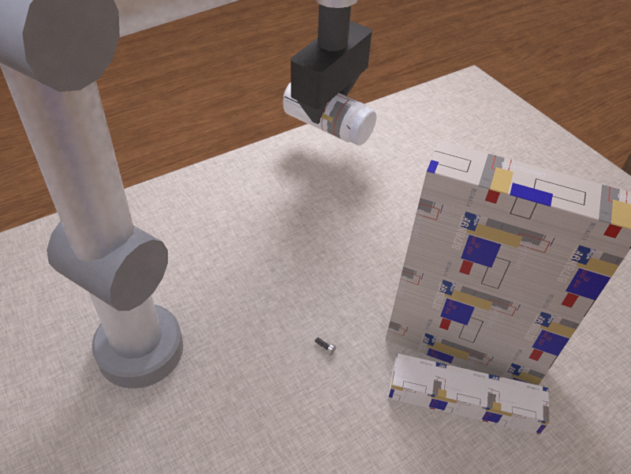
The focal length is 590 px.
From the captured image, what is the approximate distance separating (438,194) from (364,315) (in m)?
0.276

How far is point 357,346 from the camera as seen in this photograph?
2.484 ft

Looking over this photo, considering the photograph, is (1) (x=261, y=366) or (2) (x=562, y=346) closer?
(2) (x=562, y=346)

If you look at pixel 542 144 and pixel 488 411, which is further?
pixel 542 144

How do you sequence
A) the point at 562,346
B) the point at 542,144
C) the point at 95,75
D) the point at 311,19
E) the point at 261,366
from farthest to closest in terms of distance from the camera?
the point at 311,19
the point at 542,144
the point at 261,366
the point at 562,346
the point at 95,75

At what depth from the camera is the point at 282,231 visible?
88.4cm

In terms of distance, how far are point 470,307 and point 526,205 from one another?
16.6 centimetres

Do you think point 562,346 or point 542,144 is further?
point 542,144

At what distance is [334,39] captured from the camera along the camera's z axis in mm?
794

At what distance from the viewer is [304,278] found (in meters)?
0.827

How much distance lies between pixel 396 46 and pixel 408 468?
213.3cm

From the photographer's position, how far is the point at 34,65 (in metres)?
0.379

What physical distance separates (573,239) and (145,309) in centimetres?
44.3

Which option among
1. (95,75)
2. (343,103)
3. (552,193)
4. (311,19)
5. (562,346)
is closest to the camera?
(95,75)

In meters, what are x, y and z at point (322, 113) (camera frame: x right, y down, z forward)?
(0.010, -0.182, 0.868)

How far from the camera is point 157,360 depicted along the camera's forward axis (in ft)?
2.270

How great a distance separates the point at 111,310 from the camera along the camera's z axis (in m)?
0.618

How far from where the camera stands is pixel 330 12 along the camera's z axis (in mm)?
765

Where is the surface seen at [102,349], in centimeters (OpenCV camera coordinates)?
(-25.2, 13.3, 69.8)

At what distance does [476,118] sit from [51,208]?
129.7 cm

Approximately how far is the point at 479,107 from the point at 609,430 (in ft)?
2.095

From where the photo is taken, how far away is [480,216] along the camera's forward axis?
0.560 m

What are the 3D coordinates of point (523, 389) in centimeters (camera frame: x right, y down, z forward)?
(24.3, 17.8, 68.6)
